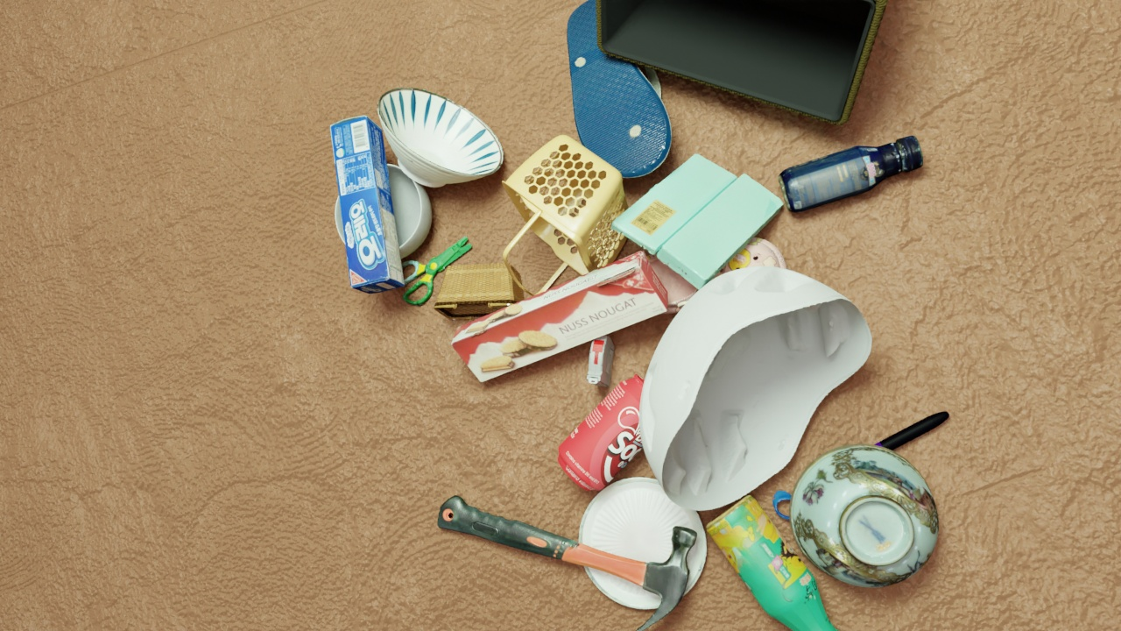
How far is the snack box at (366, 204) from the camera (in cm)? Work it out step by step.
Opposite edges: (351, 117), (377, 292)
Actual span parallel to the image plane ≈ 23.1 cm
Span in the image = √((377 - 351)² + (292 - 117)²) = 177 px
Focal length ≈ 800 px
Distance = focal length · actual span / span in the image = 800 · 23.1 / 177 = 104.4 cm
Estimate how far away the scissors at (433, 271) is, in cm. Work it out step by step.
Opposite edges: (466, 236), (408, 303)
Actual span parallel to the image plane ≈ 12.2 cm
Span in the image = √((466 - 408)² + (303 - 236)²) = 89 px
Distance = focal length · actual span / span in the image = 800 · 12.2 / 89 = 109.7 cm
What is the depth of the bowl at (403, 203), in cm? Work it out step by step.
Opposite edges: (334, 210), (432, 210)
Actual span parallel to the image plane ≈ 13.5 cm
Span in the image = 432 - 334 = 98 px
Distance = focal length · actual span / span in the image = 800 · 13.5 / 98 = 110.2 cm
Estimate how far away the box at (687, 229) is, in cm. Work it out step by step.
Opposite edges: (659, 260), (746, 174)
Actual span parallel to the image plane ≈ 14.7 cm
Span in the image = √((746 - 659)² + (260 - 174)²) = 122 px
Distance = focal length · actual span / span in the image = 800 · 14.7 / 122 = 96.4 cm
